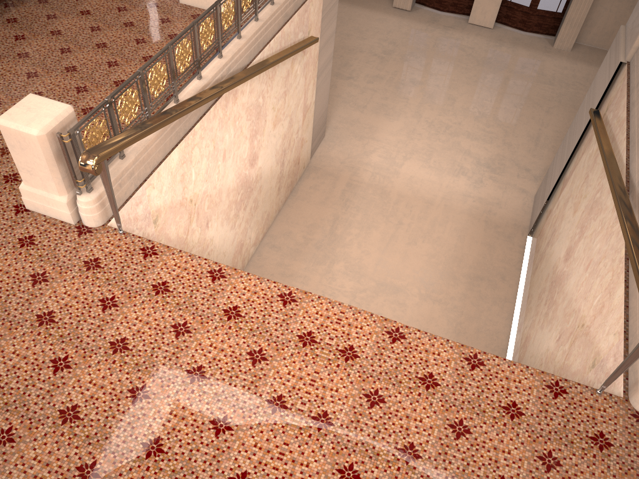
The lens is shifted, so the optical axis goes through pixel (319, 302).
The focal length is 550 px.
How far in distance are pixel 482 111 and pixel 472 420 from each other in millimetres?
9207

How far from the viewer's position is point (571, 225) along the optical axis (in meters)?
6.69

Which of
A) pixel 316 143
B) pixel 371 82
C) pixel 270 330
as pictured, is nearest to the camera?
pixel 270 330

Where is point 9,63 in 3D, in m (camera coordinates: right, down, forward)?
(-3.16, -2.43, 5.59)

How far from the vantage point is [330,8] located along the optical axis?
8.04 metres

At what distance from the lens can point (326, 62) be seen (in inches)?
343

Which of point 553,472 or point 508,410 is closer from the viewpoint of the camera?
point 553,472

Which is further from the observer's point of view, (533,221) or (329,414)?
(533,221)

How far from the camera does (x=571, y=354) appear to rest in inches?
200

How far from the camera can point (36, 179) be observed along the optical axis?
4.06 m

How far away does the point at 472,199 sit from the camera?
9.44 meters

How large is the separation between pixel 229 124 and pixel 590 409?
4454 millimetres

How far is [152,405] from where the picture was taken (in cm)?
341

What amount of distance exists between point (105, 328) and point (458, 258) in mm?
6093

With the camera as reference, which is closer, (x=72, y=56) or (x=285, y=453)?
(x=285, y=453)

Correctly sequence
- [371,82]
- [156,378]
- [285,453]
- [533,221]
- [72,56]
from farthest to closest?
[371,82] > [533,221] > [72,56] > [156,378] > [285,453]

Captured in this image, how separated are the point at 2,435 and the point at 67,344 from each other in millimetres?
673

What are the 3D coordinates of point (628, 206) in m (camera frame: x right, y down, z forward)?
(2.50, -0.78, 4.45)

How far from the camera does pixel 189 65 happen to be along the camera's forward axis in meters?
4.98

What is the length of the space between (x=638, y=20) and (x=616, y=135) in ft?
5.88

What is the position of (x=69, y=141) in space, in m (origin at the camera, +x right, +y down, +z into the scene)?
(-1.72, -1.11, 3.78)

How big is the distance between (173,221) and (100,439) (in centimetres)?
269

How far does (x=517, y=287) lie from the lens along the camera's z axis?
8.28 meters
